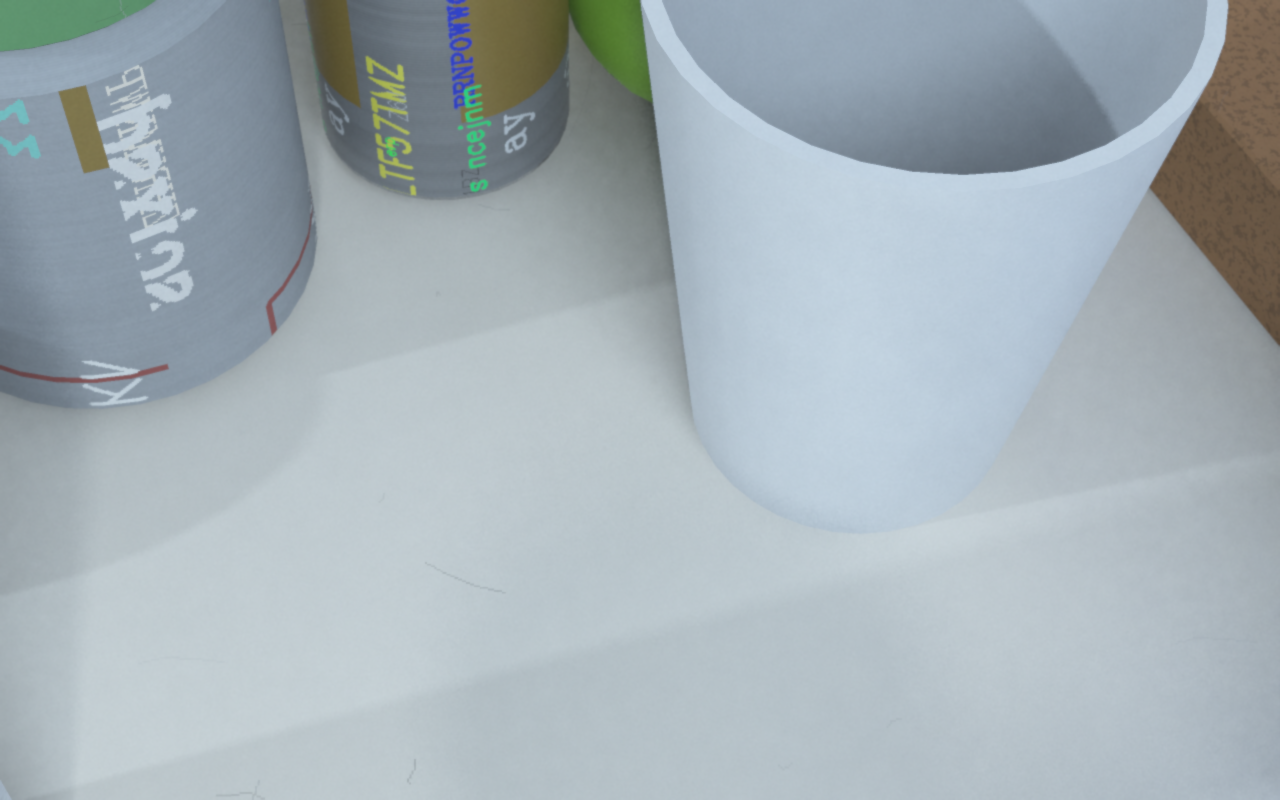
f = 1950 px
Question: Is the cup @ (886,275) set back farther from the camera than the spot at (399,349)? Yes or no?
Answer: No

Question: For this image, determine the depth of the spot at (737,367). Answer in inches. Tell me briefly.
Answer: Close to 13.0 in.

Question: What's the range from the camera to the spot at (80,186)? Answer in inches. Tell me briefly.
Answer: I'd estimate 12.6 in.

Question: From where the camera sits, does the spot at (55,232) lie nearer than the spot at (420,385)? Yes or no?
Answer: Yes

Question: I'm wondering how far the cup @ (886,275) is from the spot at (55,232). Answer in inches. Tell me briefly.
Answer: I get 5.6 in.

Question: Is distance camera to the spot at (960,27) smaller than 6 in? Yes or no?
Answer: No

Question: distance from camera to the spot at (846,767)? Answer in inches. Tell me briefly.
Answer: The camera is 13.3 in from the spot at (846,767).

